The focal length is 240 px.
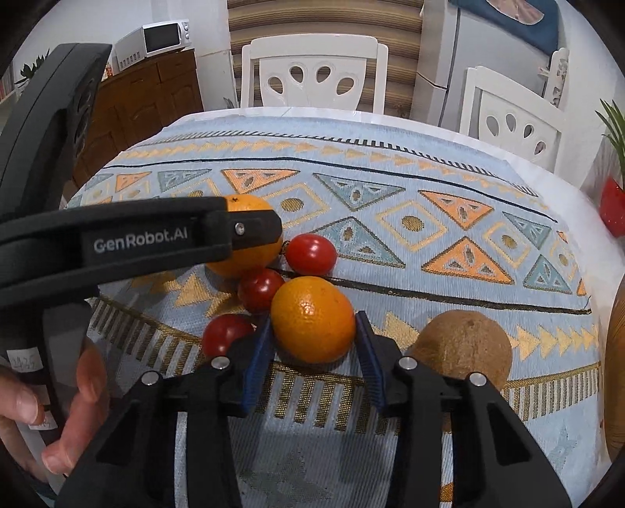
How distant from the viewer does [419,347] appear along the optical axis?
101 millimetres

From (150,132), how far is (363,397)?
5.158ft

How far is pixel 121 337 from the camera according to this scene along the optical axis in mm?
123

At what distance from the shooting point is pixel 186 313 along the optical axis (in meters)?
0.138

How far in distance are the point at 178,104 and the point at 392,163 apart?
1614 millimetres

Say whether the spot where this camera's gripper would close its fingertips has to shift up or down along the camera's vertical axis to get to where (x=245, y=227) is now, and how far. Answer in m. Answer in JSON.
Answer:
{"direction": "up", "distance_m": 0.050}

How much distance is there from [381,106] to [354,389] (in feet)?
1.905

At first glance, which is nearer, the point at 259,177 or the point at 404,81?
the point at 259,177

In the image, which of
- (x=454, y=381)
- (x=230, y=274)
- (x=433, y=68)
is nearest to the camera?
(x=454, y=381)

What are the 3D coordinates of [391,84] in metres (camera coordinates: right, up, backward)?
(0.522, 1.141, -1.230)

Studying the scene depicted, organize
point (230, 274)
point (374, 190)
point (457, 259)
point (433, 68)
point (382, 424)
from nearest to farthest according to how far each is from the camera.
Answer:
point (382, 424)
point (230, 274)
point (457, 259)
point (374, 190)
point (433, 68)

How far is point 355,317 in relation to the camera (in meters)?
0.116

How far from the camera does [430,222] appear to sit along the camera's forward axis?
0.184 metres

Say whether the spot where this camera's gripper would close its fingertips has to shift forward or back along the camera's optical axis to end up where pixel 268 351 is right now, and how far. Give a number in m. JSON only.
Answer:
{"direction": "back", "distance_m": 0.026}

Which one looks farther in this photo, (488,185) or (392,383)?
(488,185)

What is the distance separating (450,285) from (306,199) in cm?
13.4

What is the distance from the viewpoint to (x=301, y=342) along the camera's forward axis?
0.331 feet

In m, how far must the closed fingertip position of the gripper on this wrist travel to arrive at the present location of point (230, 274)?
0.058

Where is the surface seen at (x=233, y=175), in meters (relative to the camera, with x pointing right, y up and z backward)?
(-0.080, 0.083, -0.225)

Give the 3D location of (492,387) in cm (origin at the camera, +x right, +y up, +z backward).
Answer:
(6.1, -4.4, -5.6)

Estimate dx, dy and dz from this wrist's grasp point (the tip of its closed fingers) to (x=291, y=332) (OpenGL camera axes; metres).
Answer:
(-0.011, 0.004, 0.027)

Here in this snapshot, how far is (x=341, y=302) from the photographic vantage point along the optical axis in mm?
111

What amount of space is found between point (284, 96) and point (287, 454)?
0.662 m

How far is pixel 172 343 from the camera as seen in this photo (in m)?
0.125

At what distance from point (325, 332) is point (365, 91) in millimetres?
1709

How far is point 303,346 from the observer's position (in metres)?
0.101

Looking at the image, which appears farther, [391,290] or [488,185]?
[488,185]
